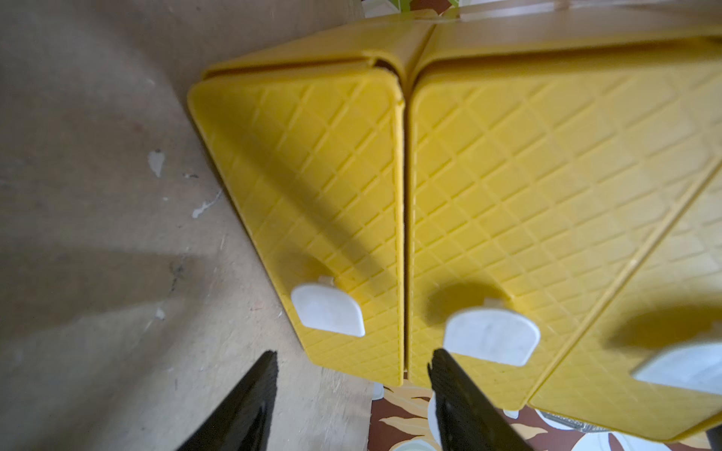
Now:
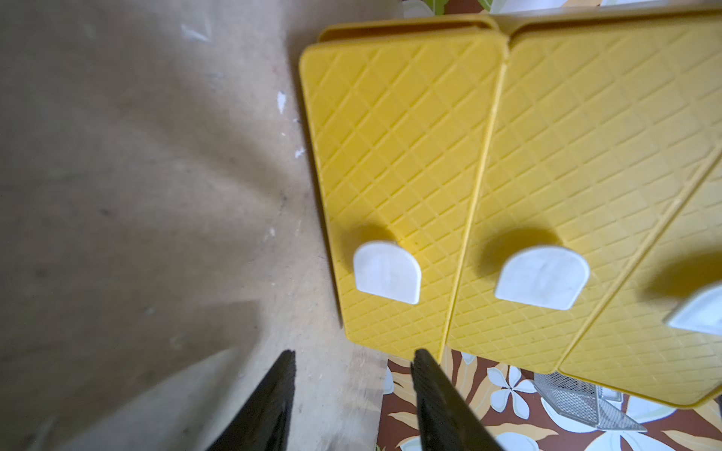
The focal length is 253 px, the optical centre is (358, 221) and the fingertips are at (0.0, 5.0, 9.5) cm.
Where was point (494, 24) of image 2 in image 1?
[395, 61]
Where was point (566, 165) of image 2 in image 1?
[502, 222]
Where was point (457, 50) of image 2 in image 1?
[345, 90]
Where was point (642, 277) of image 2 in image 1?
[605, 327]
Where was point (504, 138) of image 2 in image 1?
[426, 193]
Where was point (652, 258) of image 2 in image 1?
[614, 309]
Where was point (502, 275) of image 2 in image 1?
[447, 330]
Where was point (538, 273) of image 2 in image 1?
[484, 332]
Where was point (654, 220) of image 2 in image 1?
[609, 279]
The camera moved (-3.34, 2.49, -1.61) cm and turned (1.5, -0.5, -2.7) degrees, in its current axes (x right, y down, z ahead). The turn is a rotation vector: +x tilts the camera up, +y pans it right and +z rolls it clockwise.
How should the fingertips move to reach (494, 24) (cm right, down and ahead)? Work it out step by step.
In image 1: (395, 61)
Lens distortion: small
Without the rotation = (395, 61) rotated by (-1.5, 0.5, 2.7) degrees = (404, 72)
Shift in x = 404 - 494 = -90 px
Pixels from centre = 404 - 358 = 46 px
Depth = (focal length · move right - pixels from centre · move ahead) / shift = (253 · (-3.34) - 46 · (-1.61)) / (-90) = (-845.02 - (-74.06)) / (-90) = -770.96 / (-90) = 8.6 cm
Right of the camera ≈ 4.6 cm
Down from the camera ≈ -6.3 cm
From the fingertips = (right, down, depth) - fingertips = (4.6, -6.3, 8.6) - (0.0, 5.0, 9.5) = (4.6, -11.3, -0.9) cm
Would the fingertips close on that exact spot? no
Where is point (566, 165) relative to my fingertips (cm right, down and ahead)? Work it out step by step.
In image 1: (502, 222)
Lens distortion: small
Without the rotation = (502, 222) rotated by (-1.5, 0.5, 2.7) degrees = (505, 236)
Shift in y = 236 - 165 = 71 px
Pixels from centre = 236 - 221 = 15 px
Depth = (focal length · move down - pixels from centre · move ahead) / shift = (253 · 2.49 - 15 · (-1.61)) / 71 = (629.97 - (-24.15)) / 71 = 654.12 / 71 = 9.2 cm
Right of the camera = (x - centre x) · depth / focal length = (566 - 358) · 9.2 / 253 = 7.6 cm
Down from the camera = (y - centre y) · depth / focal length = (165 - 221) · 9.2 / 253 = -2.0 cm
From the fingertips = (right, down, depth) - fingertips = (7.6, -2.0, 9.2) - (0.0, 5.0, 9.5) = (7.6, -7.0, -0.3) cm
Would the fingertips close on that exact spot? no
